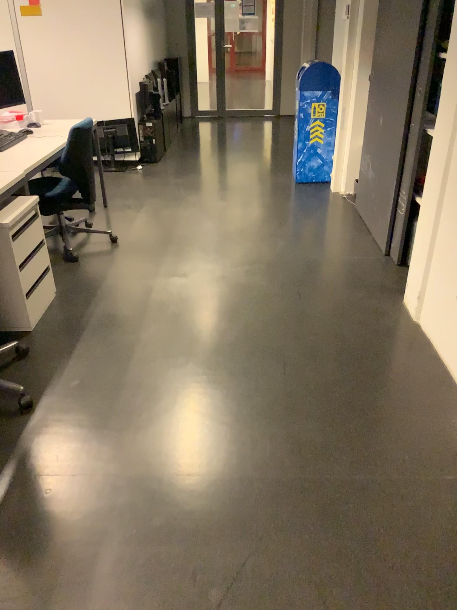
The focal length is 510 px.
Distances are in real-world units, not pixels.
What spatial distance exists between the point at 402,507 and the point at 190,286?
6.03ft

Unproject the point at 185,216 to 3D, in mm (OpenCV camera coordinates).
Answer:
(-348, -677, 4215)

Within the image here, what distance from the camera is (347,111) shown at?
4.41 meters

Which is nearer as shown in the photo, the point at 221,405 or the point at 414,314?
the point at 221,405

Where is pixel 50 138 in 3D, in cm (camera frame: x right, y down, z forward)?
(-126, -113, 359)

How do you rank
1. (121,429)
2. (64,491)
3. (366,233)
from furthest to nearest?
(366,233) > (121,429) > (64,491)

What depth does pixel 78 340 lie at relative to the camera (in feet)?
8.60

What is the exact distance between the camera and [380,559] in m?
1.54

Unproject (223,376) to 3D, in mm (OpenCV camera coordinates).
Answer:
(-17, 362, 2350)

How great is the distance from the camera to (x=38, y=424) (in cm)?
208

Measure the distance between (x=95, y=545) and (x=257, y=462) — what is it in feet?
2.05

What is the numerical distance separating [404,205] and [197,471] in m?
2.25

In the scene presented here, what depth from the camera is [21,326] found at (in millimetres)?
2648

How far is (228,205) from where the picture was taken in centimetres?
446

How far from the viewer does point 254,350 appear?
2531mm

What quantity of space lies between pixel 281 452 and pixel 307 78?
3.87 m

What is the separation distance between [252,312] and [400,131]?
1547 millimetres

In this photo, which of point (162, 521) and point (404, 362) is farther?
point (404, 362)

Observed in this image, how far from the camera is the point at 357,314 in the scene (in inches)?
111

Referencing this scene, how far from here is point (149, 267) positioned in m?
3.40

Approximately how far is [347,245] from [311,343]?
1.34 meters

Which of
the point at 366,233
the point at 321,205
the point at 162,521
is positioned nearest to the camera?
the point at 162,521

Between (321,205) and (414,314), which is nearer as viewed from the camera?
(414,314)
